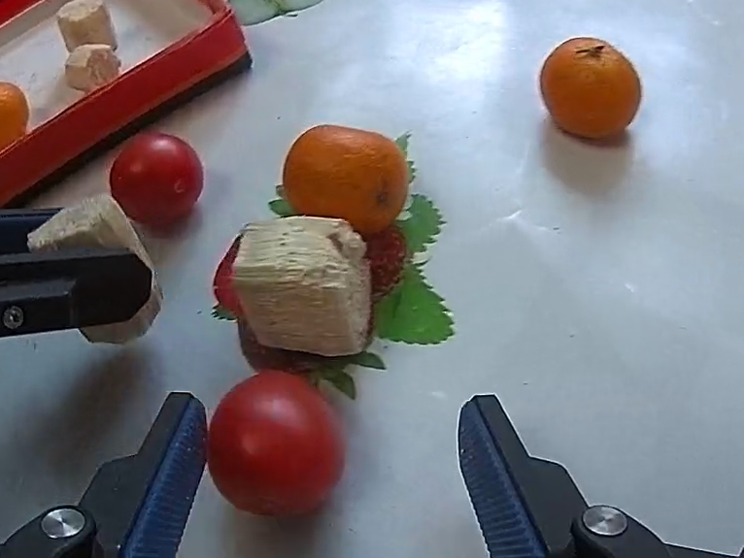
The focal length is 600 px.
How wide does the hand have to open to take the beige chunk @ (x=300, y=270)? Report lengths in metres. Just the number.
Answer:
0.033
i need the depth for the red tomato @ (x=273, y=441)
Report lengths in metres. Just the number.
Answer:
0.120
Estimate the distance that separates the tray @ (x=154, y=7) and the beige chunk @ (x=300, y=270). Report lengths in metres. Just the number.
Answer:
0.251
